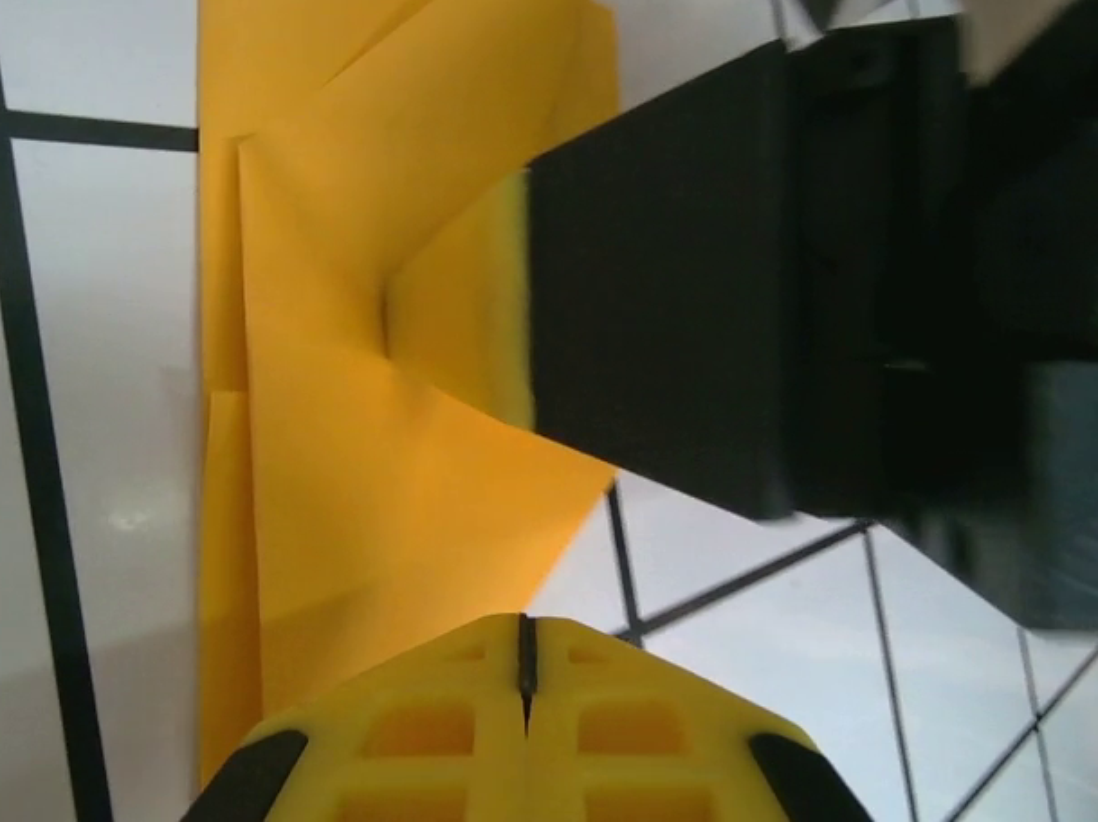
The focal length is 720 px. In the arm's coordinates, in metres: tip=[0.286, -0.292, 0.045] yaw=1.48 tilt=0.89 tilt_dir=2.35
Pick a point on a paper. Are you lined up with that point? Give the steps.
Paper: pixel (361, 446)
Where the gripper would land if lowered straight down: (403, 623)
Error right in the picture ≈ -0.009 m
Error up in the picture ≈ 0.029 m
Picture right, in the arm's axes = (cos(yaw), sin(yaw)) = (cos(1.48), sin(1.48)) = (0.091, 0.996)
Picture up, in the arm's axes = (-sin(yaw), cos(yaw)) = (-0.996, 0.091)
Move = error right × picture right + error up × picture up = -0.009 × (0.091, 0.996) + 0.029 × (-0.996, 0.091) = (-0.030, -0.006) m
Goal = tip + move = (0.286, -0.292) + (-0.030, -0.006) = (0.256, -0.298) m
Length of the move = √((-0.030)² + (-0.006)²) = 0.031 m
Lined up (within 0.02 m)? 0.031 ≥ 0.02, so no
